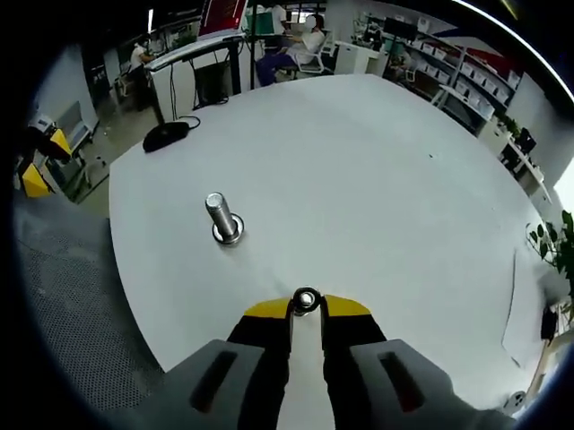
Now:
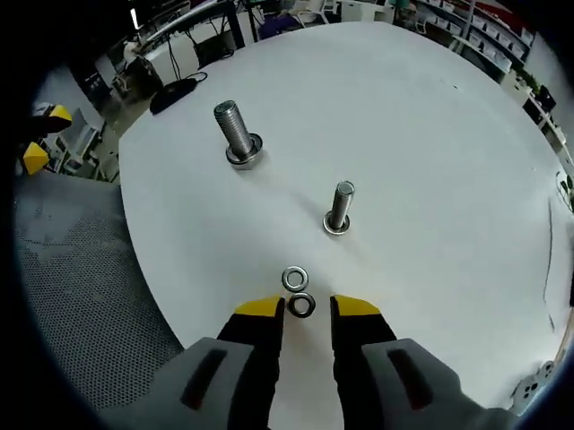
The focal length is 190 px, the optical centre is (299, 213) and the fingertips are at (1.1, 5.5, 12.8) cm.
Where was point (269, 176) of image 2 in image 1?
[247, 255]
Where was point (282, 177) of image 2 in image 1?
[260, 254]
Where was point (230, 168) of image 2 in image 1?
[214, 241]
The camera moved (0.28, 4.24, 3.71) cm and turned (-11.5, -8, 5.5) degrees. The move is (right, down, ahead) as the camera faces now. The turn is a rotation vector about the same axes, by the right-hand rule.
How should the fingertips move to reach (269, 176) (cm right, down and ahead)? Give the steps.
In image 1: (247, 255)
Lens distortion: too large to triangulate
Estimated depth ≈ 16.7 cm
Right of the camera ≈ -2.7 cm
Down from the camera ≈ -3.4 cm
Offset = (right, down, depth) − fingertips = (-2.7, -3.4, 16.7) − (1.1, 5.5, 12.8) = (-3.8, -8.9, 3.9) cm
Is that point where the fingertips would close? no
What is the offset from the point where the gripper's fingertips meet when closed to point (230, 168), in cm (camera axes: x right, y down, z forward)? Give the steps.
In image 1: (214, 241)
Lens distortion: too large to triangulate
Estimated depth ≈ 17.5 cm
Right of the camera ≈ -6.8 cm
Down from the camera ≈ -4.5 cm
Offset = (right, down, depth) − fingertips = (-6.8, -4.5, 17.5) − (1.1, 5.5, 12.8) = (-7.9, -10.0, 4.7) cm
Is that point where the fingertips would close? no
